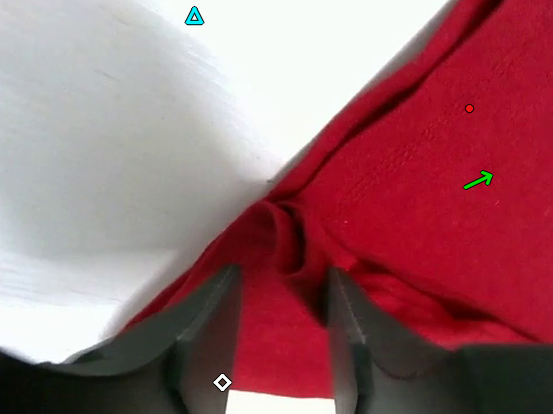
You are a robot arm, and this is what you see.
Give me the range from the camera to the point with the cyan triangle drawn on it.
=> 10.5 cm
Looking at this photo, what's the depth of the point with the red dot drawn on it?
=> 14.0 cm
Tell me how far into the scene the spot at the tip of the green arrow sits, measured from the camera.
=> 16.4 cm
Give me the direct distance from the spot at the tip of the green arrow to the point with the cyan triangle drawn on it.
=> 11.9 cm
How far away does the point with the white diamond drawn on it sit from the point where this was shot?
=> 12.0 cm
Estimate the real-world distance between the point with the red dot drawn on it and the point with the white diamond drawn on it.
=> 11.1 cm
